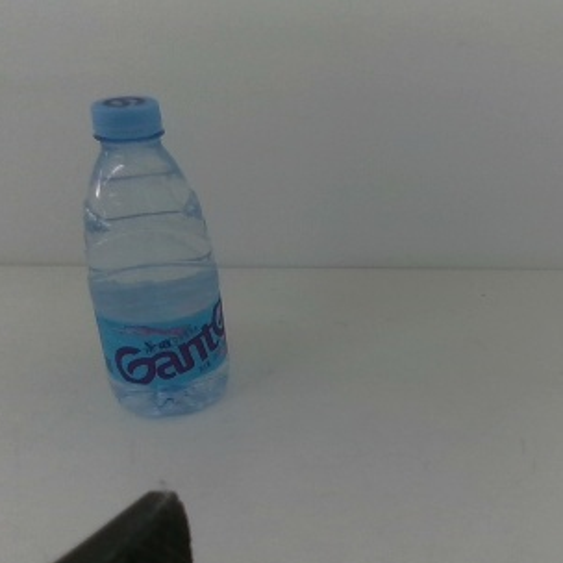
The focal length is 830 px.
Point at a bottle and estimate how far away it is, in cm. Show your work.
Pixel: (150, 256)
Endpoints: (130, 97), (170, 413)
Size in the image = √((170 - 130)² + (413 - 97)²) = 319 px
True size ≈ 16.5 cm
Distance = focal length × true size / size in the image = 830 × 16.5 / 319 = 42.9 cm
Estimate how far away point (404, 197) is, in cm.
61.8
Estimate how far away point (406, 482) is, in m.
0.411
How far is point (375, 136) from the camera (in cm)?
59.7
